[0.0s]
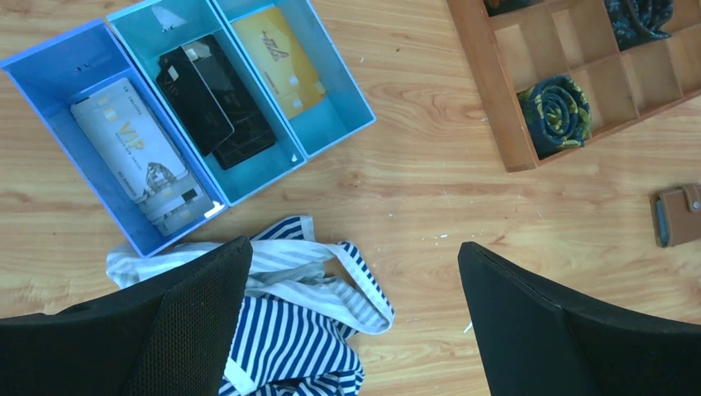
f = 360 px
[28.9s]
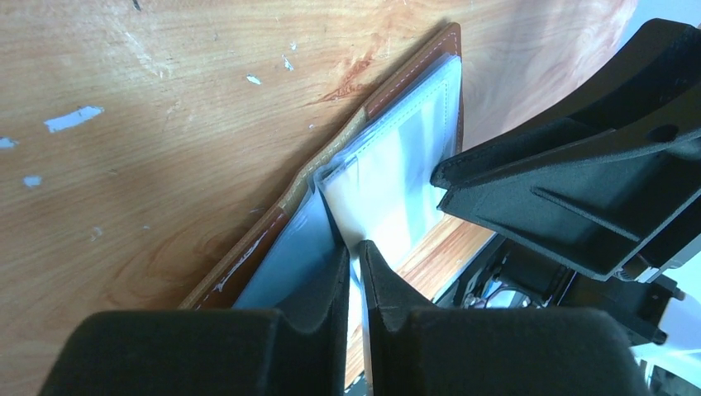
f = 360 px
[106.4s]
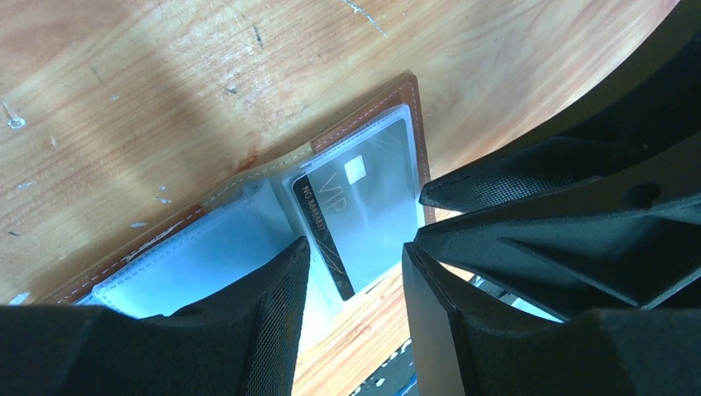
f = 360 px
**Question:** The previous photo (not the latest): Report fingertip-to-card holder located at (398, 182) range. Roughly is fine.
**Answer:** 3 cm

